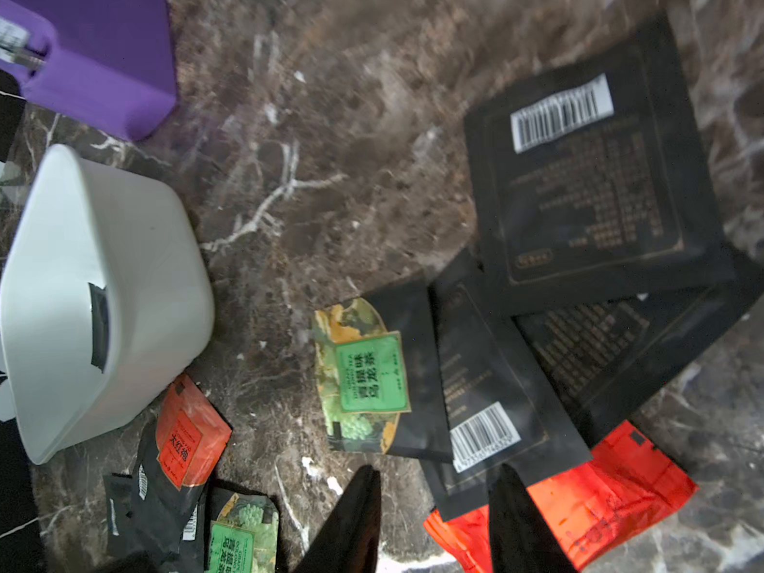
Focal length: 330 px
(1) Would a rightward swipe starting at the black sachet at (x=489, y=445), as seen by the camera, head toward the red sachet at (x=610, y=499)?
Solution: Yes.
(2) If this photo were rotated 90 degrees counterclockwise, would the red sachet at (x=610, y=499) end up nearer the top or bottom?
Solution: Top.
